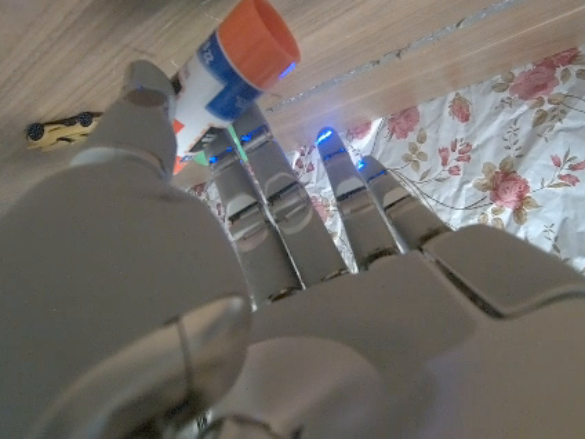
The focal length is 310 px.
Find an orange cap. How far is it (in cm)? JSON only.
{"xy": [255, 37], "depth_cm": 10.0}
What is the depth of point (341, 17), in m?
0.229
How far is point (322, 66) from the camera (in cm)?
30.3
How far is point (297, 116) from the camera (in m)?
0.445
